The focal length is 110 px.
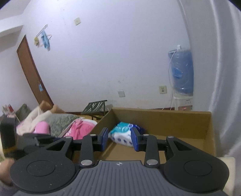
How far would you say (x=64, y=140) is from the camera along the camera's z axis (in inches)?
3.04

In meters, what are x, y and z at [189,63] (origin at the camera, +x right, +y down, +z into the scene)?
(0.519, -0.291, 0.698)

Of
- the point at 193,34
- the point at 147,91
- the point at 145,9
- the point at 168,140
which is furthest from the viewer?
the point at 147,91

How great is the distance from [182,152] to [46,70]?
2116mm

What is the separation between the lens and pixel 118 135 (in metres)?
0.391

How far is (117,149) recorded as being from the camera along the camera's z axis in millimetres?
400

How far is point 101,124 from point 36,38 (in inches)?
78.86

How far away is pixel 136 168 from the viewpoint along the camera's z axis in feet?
0.171

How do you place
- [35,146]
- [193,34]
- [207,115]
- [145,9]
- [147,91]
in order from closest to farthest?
1. [35,146]
2. [207,115]
3. [193,34]
4. [145,9]
5. [147,91]

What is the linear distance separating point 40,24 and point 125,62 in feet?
5.107

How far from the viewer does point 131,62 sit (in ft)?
3.544

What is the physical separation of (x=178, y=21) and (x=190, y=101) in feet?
2.248

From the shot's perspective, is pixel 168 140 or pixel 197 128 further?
pixel 197 128

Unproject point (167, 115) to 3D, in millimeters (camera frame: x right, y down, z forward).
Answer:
(142, 39, 322)

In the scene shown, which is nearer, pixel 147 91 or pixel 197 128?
pixel 197 128

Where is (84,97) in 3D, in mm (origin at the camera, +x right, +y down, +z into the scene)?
(-541, -65, 1627)

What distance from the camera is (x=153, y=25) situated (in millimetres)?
772

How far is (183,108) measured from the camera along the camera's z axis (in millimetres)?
862

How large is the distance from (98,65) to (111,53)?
0.791ft

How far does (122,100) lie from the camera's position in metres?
1.412

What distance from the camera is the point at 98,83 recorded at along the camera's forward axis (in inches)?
55.04

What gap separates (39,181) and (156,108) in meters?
1.342

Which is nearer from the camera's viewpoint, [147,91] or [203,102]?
[203,102]
